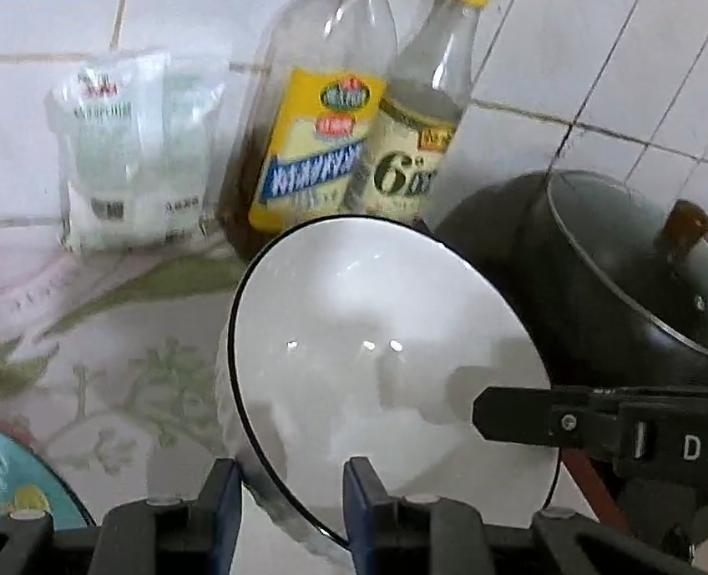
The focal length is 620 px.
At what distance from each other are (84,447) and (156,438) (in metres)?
0.042

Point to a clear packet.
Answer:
(138, 153)

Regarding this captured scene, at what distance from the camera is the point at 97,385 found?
13.34 inches

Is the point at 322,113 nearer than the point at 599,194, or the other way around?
the point at 322,113

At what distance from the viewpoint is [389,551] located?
100 millimetres

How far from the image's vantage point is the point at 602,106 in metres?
0.612

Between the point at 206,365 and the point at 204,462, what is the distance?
0.238 ft

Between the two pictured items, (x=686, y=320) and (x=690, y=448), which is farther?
(x=686, y=320)

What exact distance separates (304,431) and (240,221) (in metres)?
0.299

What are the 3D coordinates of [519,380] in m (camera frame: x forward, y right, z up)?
(0.214, 0.059, -0.032)

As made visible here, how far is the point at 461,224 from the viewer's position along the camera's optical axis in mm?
648

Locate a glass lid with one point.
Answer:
[630,278]

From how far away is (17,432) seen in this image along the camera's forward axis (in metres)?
0.297

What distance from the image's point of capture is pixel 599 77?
57.9 centimetres

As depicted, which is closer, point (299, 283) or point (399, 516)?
point (399, 516)

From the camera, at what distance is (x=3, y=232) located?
0.402 meters

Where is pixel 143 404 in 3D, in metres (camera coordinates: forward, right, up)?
(0.342, -0.121, -0.067)

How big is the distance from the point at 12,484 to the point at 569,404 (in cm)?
23.1

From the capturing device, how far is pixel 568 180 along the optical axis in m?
0.553
